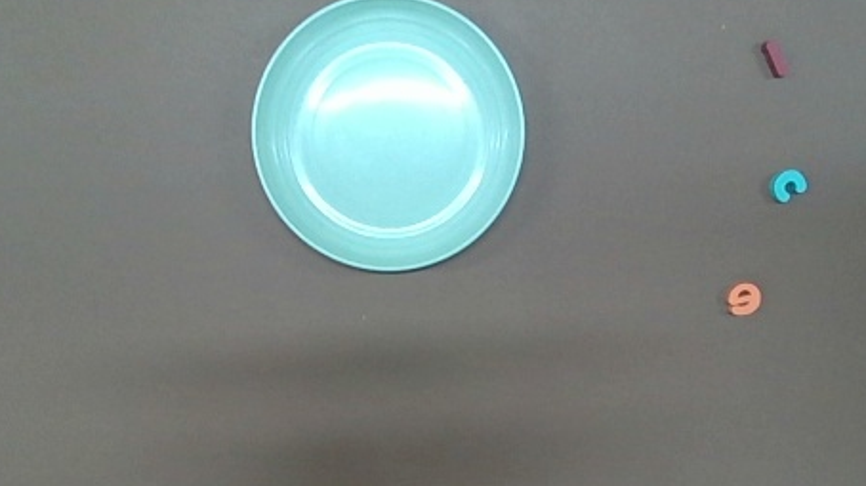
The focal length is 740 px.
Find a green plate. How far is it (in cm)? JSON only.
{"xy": [386, 132], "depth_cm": 54.9}
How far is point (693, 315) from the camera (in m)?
0.584
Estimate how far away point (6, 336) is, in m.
0.577
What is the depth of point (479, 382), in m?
0.590
